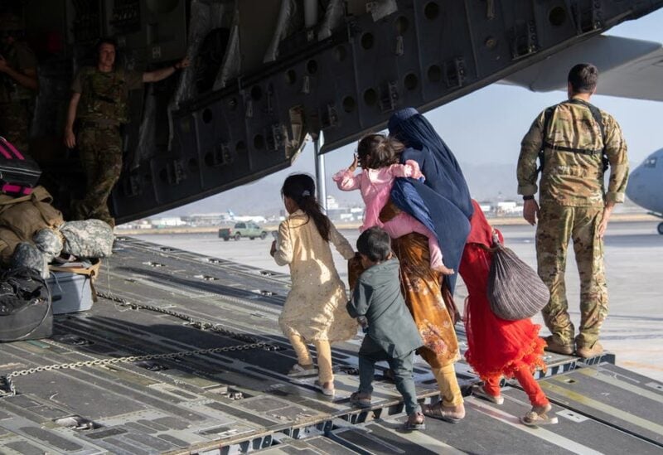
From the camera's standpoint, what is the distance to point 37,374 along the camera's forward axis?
4.50 metres

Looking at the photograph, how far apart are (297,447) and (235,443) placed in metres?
0.28

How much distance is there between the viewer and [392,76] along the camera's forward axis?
6789 millimetres

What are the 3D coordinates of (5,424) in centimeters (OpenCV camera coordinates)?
(-133, 80, 367)

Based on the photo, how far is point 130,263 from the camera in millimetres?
8266

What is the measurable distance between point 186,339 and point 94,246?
1.17m

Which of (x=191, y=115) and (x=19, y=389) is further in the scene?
(x=191, y=115)

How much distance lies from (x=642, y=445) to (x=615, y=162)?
5.43ft

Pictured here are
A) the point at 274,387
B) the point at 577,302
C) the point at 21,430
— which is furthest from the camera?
the point at 577,302

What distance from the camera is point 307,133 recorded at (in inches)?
291

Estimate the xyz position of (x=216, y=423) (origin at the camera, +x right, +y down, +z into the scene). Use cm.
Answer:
(-49, 83, 383)

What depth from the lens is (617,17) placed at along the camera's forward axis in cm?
562

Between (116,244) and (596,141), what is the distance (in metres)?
5.64

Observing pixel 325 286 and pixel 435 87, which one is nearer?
pixel 325 286

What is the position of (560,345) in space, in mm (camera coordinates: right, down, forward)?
(1357, 697, 5340)

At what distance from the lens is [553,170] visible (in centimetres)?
513

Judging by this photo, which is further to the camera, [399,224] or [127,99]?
[127,99]

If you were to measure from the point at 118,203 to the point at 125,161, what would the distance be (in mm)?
533

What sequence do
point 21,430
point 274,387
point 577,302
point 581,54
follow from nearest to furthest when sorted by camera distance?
point 21,430 < point 274,387 < point 581,54 < point 577,302

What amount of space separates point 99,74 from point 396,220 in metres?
4.09

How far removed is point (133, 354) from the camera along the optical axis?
5031 mm

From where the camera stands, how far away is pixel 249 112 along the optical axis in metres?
7.65

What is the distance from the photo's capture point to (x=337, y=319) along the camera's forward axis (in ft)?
14.6
